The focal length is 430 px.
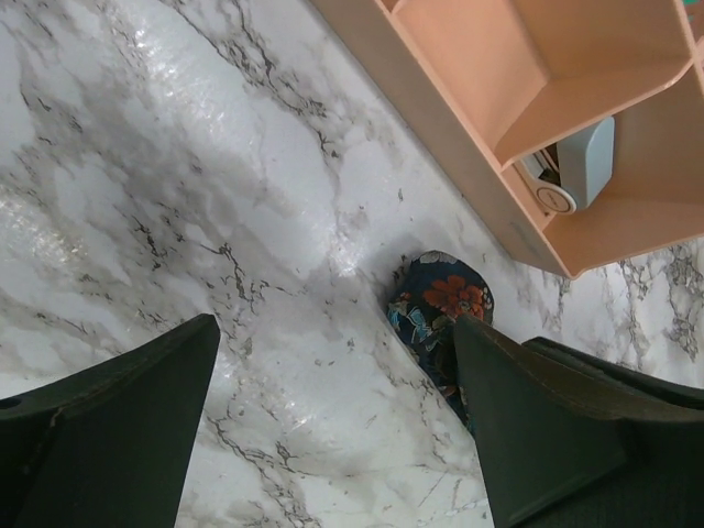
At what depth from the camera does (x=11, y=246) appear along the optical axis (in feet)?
0.517

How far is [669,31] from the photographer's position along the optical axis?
0.491 feet

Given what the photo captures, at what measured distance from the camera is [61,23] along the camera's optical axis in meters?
0.147

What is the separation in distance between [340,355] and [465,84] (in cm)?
14.5

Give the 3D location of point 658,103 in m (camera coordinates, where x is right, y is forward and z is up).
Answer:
(0.125, 0.176, 0.068)

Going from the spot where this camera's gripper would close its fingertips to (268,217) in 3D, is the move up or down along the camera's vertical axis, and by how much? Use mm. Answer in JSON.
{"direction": "up", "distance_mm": 42}

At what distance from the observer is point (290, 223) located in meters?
0.199

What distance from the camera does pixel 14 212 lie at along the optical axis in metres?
0.155

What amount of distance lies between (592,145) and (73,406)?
21.0 centimetres

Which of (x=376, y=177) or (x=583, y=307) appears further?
(x=583, y=307)

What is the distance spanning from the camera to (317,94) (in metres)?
0.189

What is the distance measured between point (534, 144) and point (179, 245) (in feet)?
0.514

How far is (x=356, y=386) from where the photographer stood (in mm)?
240

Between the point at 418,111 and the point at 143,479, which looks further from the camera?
the point at 418,111

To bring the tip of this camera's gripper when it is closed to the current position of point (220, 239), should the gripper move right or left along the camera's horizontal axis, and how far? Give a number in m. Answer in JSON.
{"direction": "left", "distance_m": 0.052}

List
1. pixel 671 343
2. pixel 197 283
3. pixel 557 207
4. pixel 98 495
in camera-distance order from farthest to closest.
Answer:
pixel 671 343, pixel 557 207, pixel 197 283, pixel 98 495

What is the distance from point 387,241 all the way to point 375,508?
17.3cm

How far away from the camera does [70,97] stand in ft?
0.503

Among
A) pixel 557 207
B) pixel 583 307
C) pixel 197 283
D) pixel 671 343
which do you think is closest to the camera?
pixel 197 283

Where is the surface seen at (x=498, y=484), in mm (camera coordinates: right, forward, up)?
(36, 108, -54)

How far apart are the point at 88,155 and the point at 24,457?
0.428 ft

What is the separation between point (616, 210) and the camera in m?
0.235

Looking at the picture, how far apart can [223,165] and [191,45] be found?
1.82 inches

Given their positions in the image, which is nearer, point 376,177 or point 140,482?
point 140,482

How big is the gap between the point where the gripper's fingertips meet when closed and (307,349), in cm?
7.7

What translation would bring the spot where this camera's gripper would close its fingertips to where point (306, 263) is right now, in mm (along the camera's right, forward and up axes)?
(-17, 59, 22)

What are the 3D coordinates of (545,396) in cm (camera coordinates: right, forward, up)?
(3.6, 8.1, -2.4)
